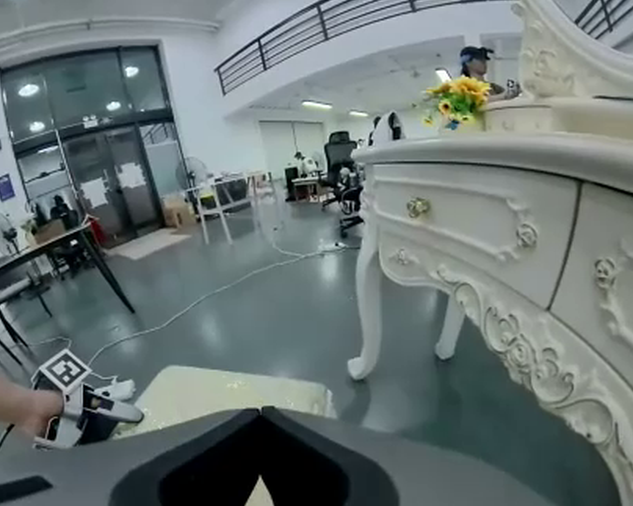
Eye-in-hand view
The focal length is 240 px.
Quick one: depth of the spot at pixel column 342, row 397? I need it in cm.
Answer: about 77.0 cm
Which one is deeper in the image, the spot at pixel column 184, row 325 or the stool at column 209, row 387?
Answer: the spot at pixel column 184, row 325
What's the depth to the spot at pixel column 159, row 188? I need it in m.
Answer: about 4.532 m
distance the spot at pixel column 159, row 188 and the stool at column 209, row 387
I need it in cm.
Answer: about 557.4 cm
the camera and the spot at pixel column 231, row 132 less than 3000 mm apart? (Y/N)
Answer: N
